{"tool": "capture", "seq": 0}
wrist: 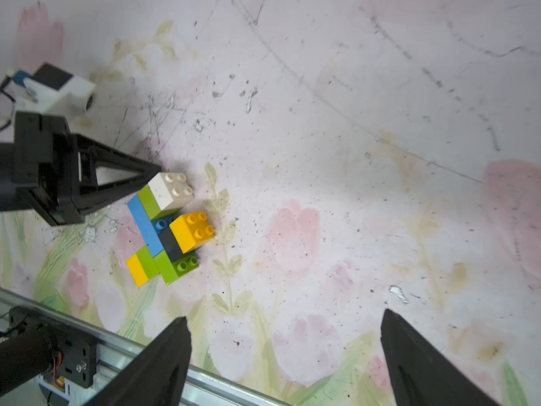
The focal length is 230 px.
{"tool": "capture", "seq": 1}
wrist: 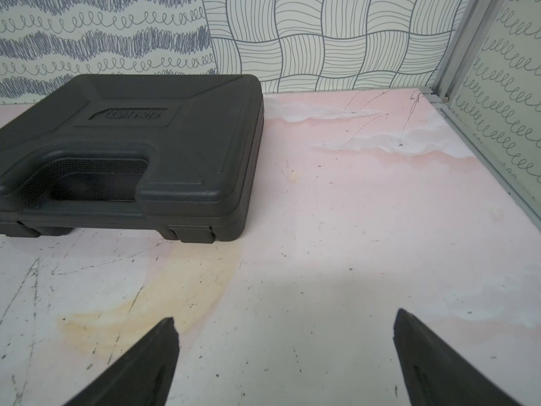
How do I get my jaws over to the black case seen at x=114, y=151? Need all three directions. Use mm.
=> 142 millimeters left, then 38 millimeters up, then 121 millimeters forward.
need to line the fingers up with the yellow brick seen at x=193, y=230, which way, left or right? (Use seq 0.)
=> Left.
